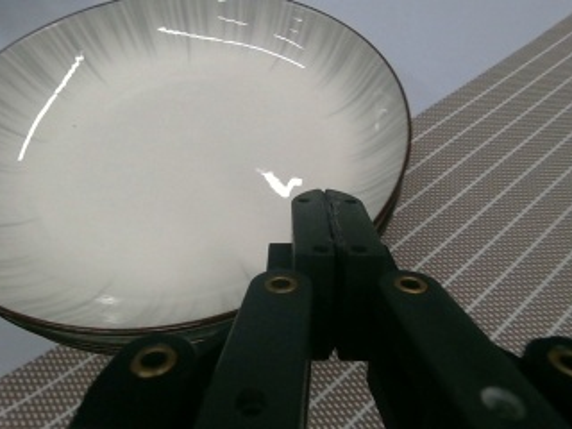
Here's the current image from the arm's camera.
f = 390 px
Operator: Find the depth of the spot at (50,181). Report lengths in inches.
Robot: The spot at (50,181) sits about 7.1 inches away.
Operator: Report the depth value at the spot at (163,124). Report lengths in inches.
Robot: It's about 8.0 inches away.
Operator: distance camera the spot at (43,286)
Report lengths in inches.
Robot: 5.6 inches from the camera.
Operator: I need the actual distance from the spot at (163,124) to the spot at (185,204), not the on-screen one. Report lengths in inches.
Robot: Somewhere around 2.1 inches.
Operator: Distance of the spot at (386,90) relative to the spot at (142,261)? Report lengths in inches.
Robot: 5.1 inches or so.
